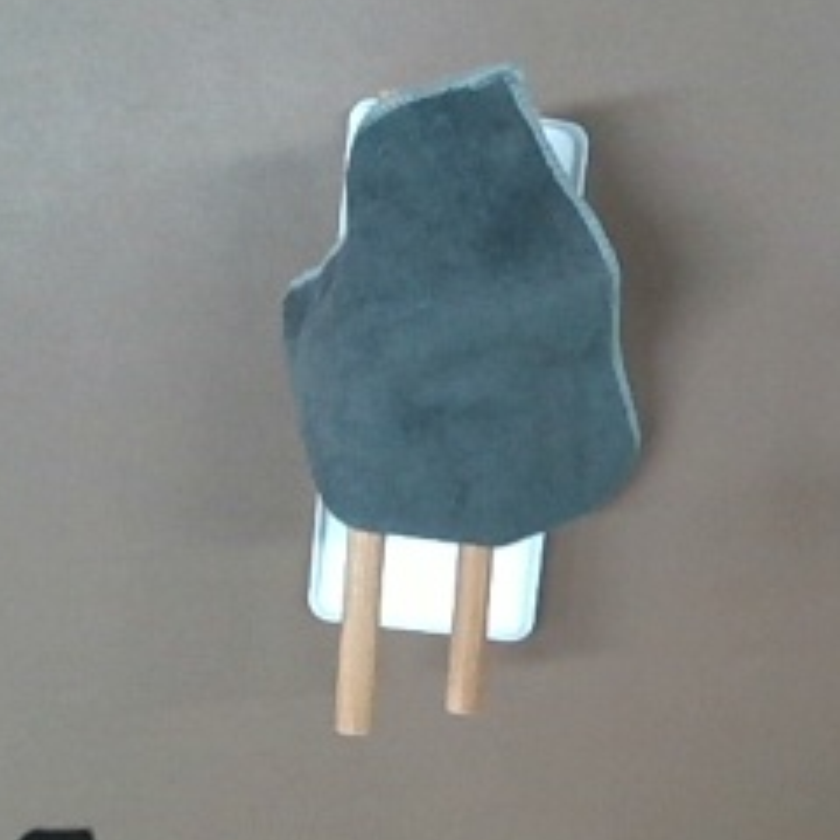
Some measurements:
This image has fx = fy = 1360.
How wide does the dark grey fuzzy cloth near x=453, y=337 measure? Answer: 12.4 cm
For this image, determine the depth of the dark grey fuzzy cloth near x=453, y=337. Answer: 48.1 cm
